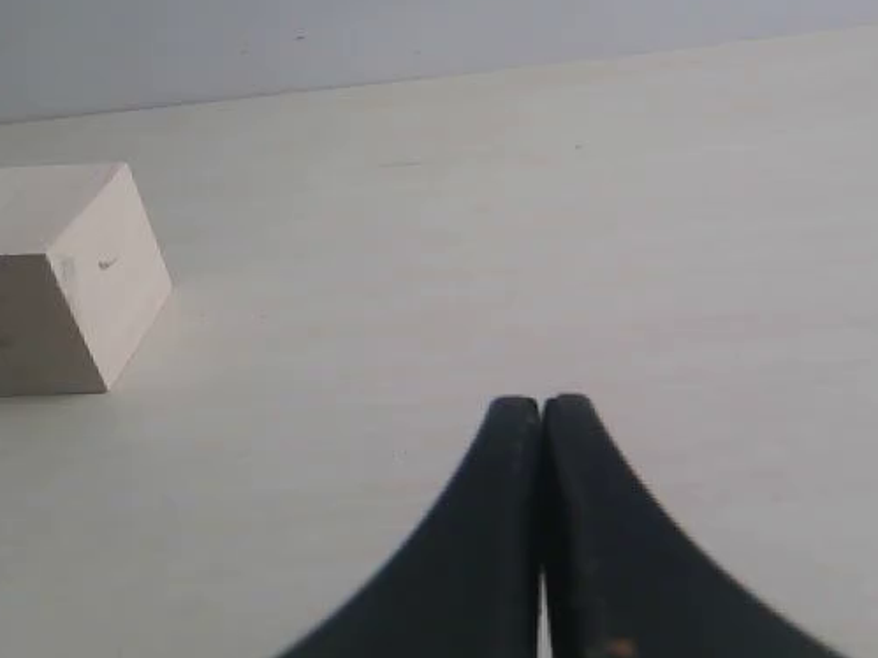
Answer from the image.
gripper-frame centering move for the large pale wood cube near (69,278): Left: 20.3cm; down: 8.6cm
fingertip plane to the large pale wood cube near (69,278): 25.6cm
